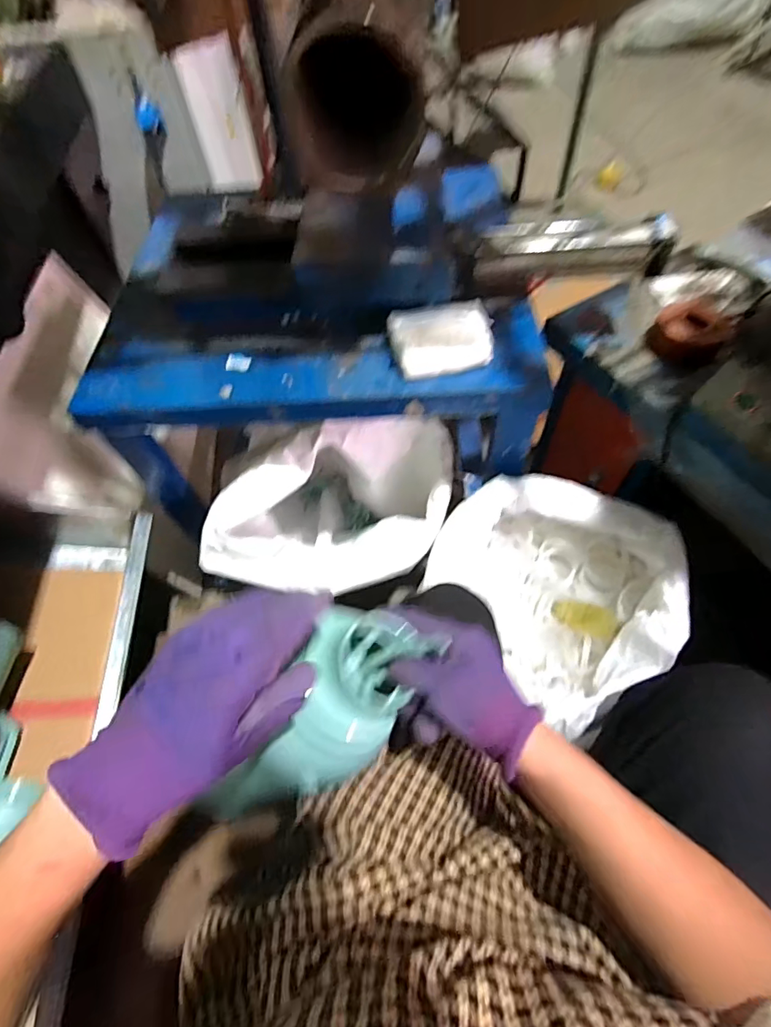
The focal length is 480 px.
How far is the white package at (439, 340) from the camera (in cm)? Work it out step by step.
Edges: (391, 349), (492, 332)
Physical size ~ 13.7 cm
Size in pixels = sqrt((492 - 391)**2 + (349 - 332)**2) = 102 px
Depth = focal length * physical size / size in pixels = 480 * 13.7 / 102 = 64.5 cm
